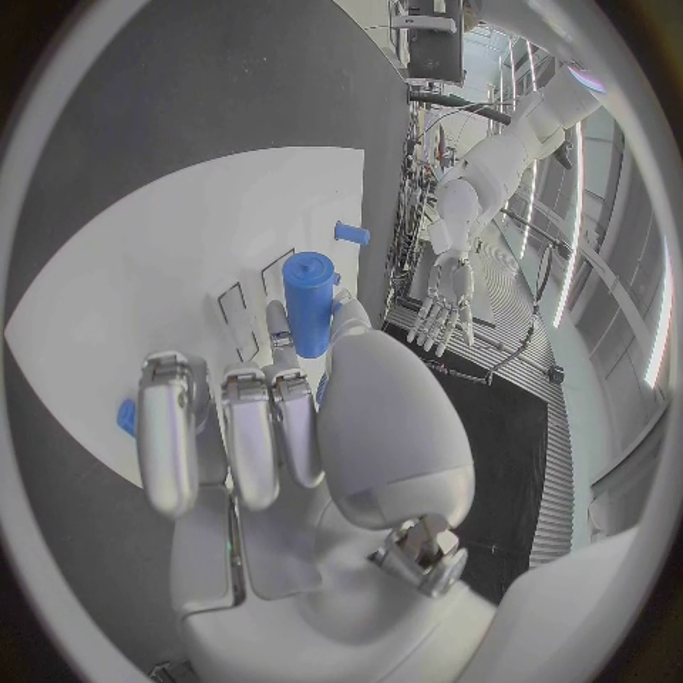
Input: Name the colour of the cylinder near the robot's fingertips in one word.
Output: Blue
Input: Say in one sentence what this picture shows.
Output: A fisheye view from a robot's wrist shows its pale grey hand next to a blue cylindrical object over a white surface.
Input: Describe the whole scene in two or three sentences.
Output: A pale robotic hand with metallic joints fills the foreground, with a blue cylinder by its fingertips and smaller blue pieces on a white surface with a curved edge. On the right, another white robotic arm and hand hangs down near a ribbed strip on the floor. Bright strip lights and cluttered equipment are visible in the background.
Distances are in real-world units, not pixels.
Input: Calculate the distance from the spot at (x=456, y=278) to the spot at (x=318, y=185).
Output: 28.4 centimetres
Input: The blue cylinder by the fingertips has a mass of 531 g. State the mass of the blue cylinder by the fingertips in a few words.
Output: 531 g
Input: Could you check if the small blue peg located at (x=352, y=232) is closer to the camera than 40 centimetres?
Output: yes
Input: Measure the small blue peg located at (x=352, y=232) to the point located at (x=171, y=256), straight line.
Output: 19.3 centimetres
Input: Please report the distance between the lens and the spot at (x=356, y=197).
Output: 26.8 centimetres
